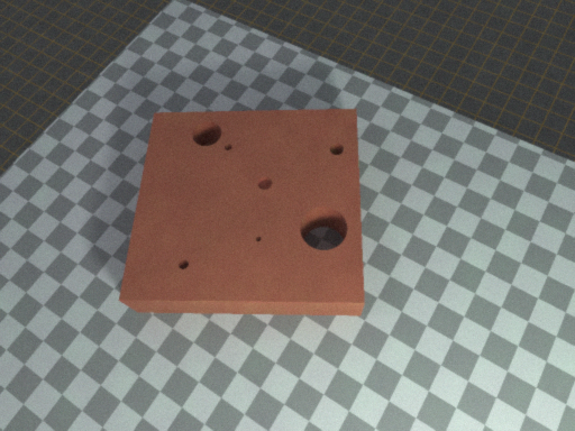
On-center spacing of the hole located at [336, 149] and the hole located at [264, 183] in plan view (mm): 77
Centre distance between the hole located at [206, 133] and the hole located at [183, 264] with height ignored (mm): 138
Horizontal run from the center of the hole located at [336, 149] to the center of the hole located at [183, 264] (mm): 179
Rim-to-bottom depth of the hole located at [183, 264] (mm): 11
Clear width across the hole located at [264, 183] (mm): 14
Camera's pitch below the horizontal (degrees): 65
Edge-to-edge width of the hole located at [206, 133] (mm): 30
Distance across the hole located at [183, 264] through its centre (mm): 9
